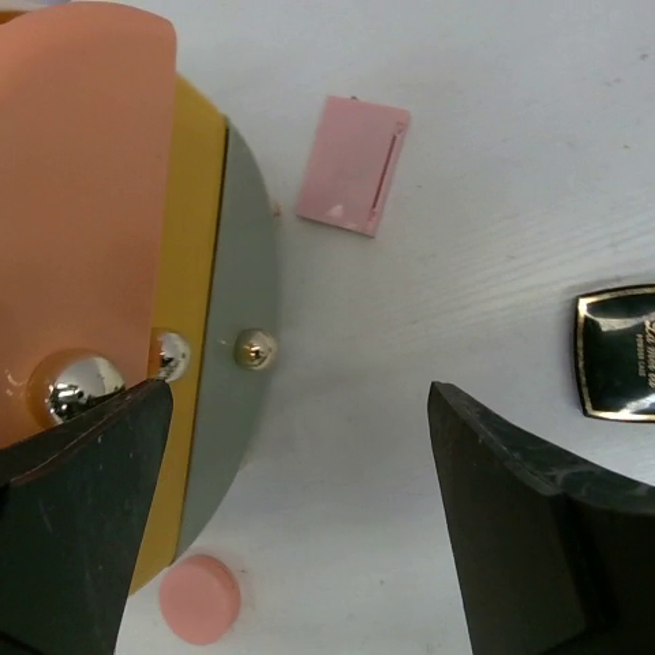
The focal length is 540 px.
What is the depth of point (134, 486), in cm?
12.3
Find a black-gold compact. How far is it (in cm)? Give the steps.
Location: (651, 344)
Endpoints: (653, 285), (653, 420)
Size in the image = 420 - 285 = 135 px
Physical size ≈ 6.5 cm
Depth = focal length × physical size / size in the image = 540 × 6.5 / 135 = 26.0 cm
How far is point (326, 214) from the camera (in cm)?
32.2
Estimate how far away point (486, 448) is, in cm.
9.5
